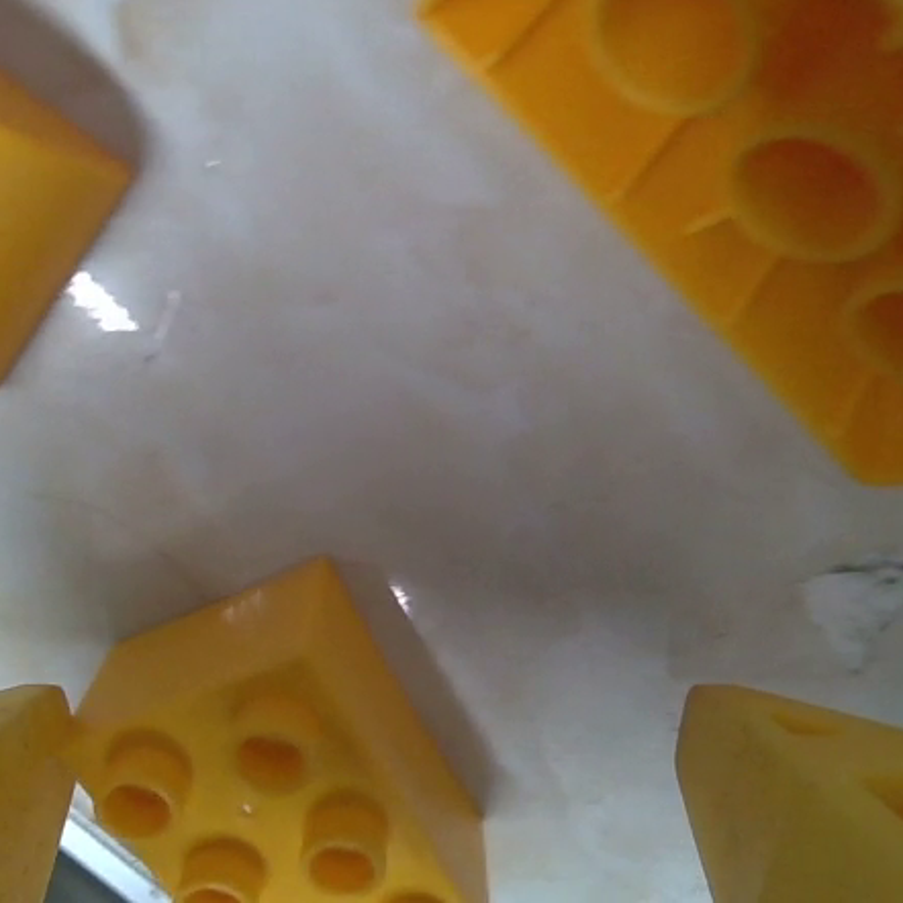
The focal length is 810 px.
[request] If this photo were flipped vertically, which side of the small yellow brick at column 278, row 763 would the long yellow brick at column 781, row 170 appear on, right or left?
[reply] right
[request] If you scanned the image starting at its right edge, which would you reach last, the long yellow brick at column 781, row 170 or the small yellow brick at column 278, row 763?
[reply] the small yellow brick
